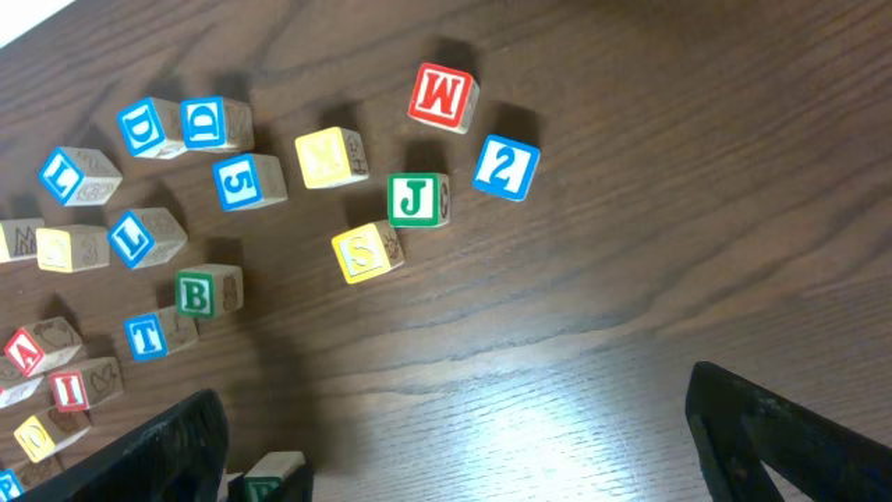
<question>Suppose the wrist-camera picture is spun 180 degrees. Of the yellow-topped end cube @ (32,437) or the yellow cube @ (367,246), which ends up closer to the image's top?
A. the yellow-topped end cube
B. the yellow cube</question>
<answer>A</answer>
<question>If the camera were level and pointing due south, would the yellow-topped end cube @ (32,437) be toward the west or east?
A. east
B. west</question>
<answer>A</answer>
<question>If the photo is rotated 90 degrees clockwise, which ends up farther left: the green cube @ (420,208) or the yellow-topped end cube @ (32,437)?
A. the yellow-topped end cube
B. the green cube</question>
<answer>A</answer>
